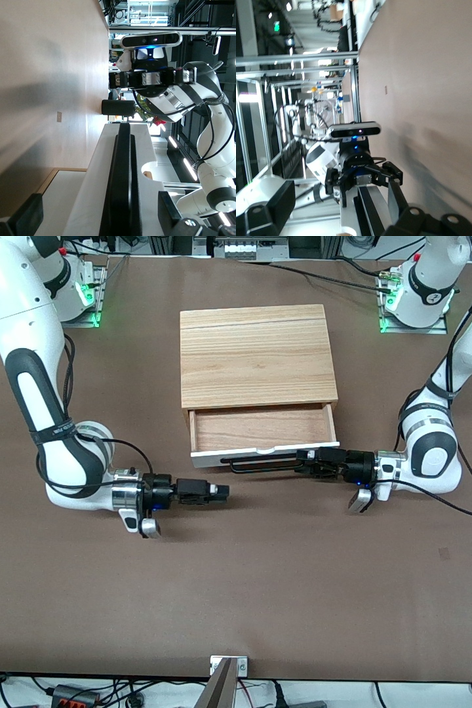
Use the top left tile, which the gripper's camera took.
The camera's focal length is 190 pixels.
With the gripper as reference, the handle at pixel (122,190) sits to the right.
